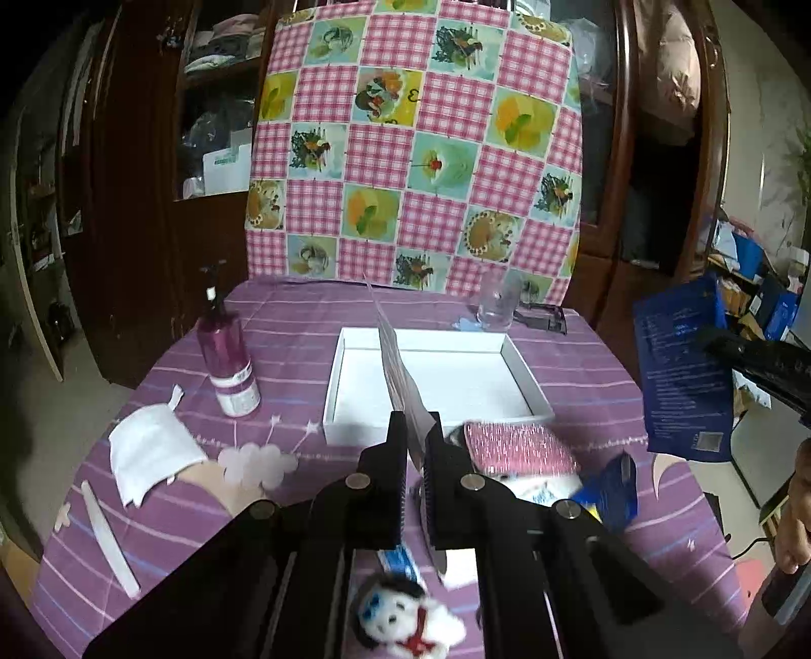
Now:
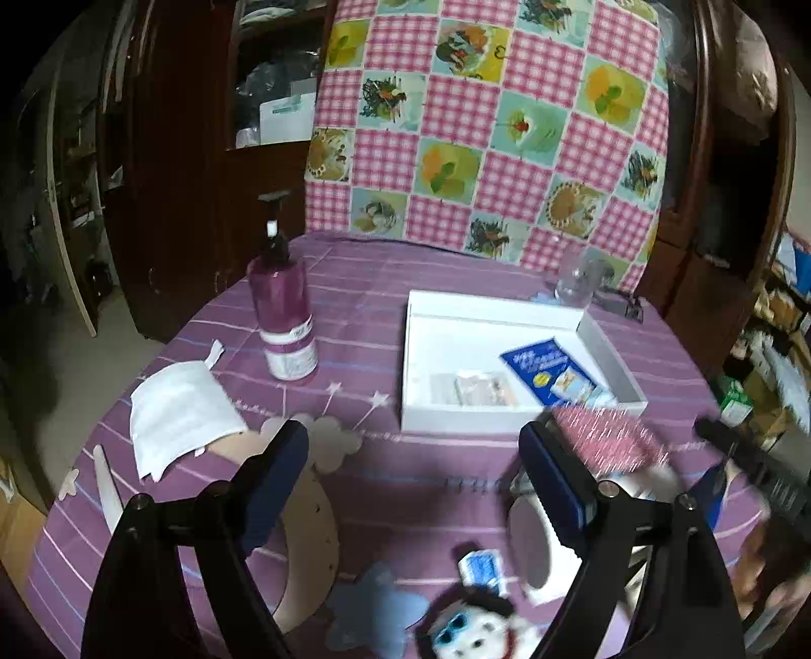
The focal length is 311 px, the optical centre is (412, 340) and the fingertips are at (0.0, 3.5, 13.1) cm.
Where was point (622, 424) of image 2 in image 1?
[525, 433]
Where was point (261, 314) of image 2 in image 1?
[209, 362]
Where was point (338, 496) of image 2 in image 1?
[281, 506]
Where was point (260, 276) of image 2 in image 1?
[205, 332]
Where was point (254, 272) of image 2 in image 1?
[200, 329]
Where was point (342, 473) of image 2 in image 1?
[283, 488]
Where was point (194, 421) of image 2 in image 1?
[164, 455]
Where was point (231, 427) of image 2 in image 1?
[194, 457]
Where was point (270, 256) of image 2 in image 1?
[212, 314]
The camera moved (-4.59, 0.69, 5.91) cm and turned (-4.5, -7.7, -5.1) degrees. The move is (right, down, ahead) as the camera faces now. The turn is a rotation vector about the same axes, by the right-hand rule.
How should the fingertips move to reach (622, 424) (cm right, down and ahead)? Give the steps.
Same point in image 1: (525, 433)
Lens distortion: too large to triangulate
Depth by eye ~ 21.8 cm
Right of the camera ~ 18.2 cm
Down from the camera ~ 7.3 cm
From the fingertips = (right, down, depth) - fingertips = (18.2, 7.3, 21.8) - (0.0, 3.5, 13.1) = (18.2, 3.8, 8.7) cm
Between the fingers? no
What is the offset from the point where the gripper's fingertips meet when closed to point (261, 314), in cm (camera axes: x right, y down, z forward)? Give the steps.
Same point in image 1: (209, 362)
Lens distortion: too large to triangulate
Depth by eye ~ 26.1 cm
Right of the camera ~ -13.8 cm
Down from the camera ~ -2.4 cm
From the fingertips = (right, down, depth) - fingertips = (-13.8, -2.4, 26.1) - (0.0, 3.5, 13.1) = (-13.8, -5.9, 13.0) cm
Between the fingers? no
